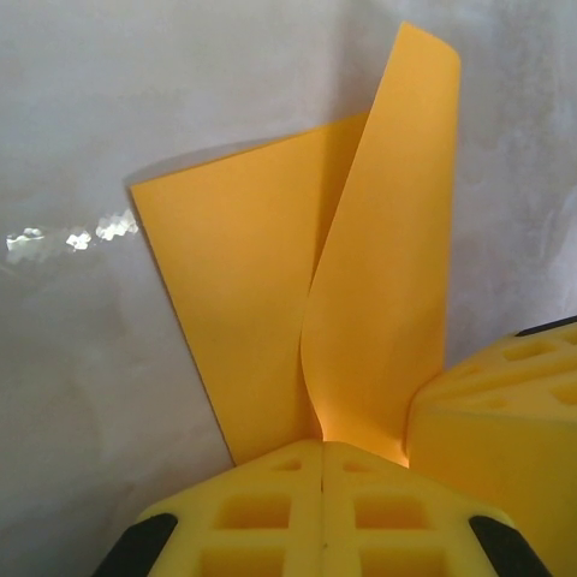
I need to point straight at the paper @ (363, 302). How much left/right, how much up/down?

right: 0.8 cm, then up: 2.6 cm

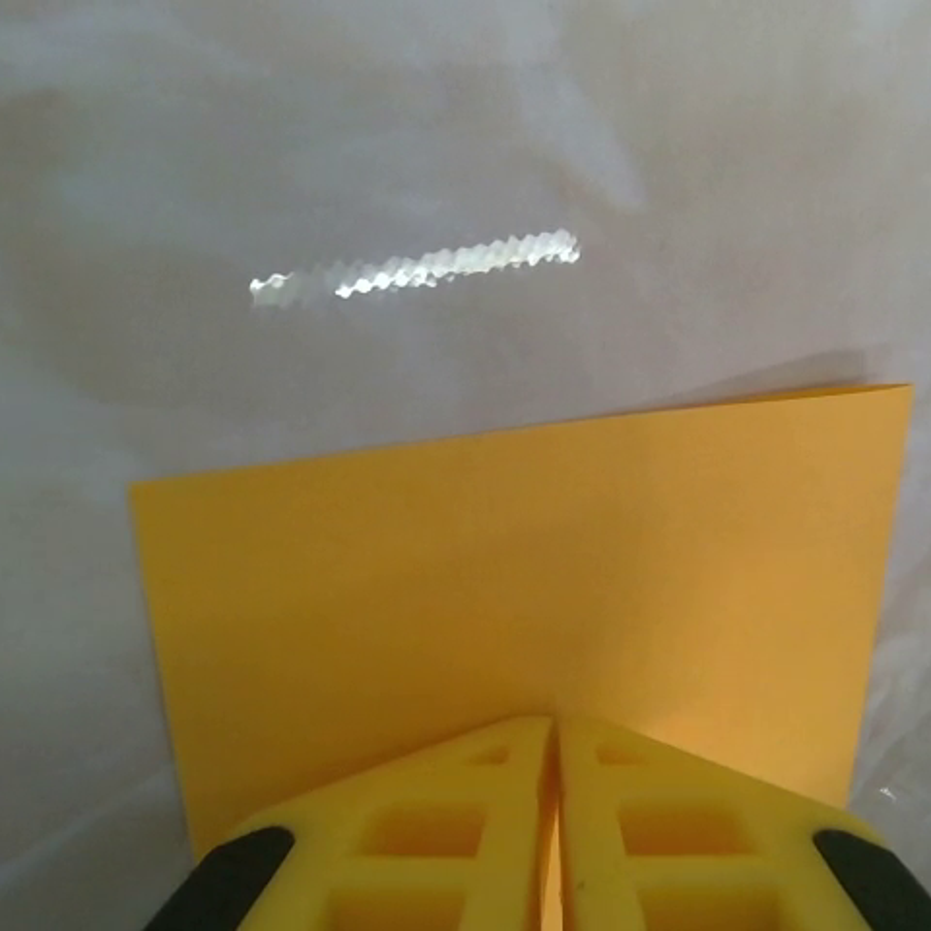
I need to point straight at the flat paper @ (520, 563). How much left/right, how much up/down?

left: 0.4 cm, then up: 2.7 cm

